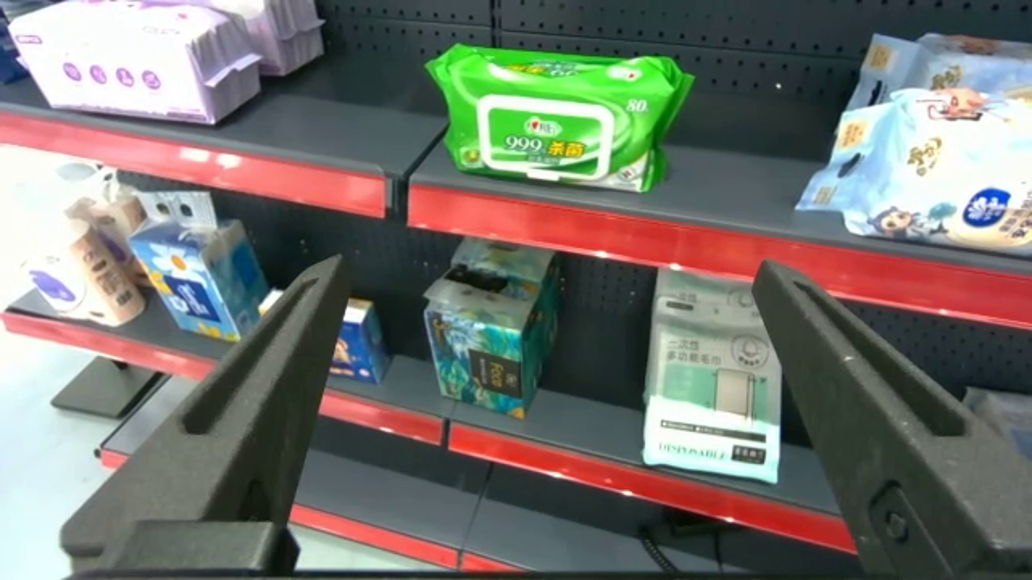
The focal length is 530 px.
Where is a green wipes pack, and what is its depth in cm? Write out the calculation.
Pixel: (557, 116)
Opposite edges: (447, 112), (670, 125)
Span in the image = √((670 - 447)² + (125 - 112)²) = 223 px
Actual span ≈ 18.9 cm
Depth = focal length × actual span / span in the image = 530 × 18.9 / 223 = 44.9 cm
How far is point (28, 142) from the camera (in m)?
0.590
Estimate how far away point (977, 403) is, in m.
0.736
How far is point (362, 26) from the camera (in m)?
0.697
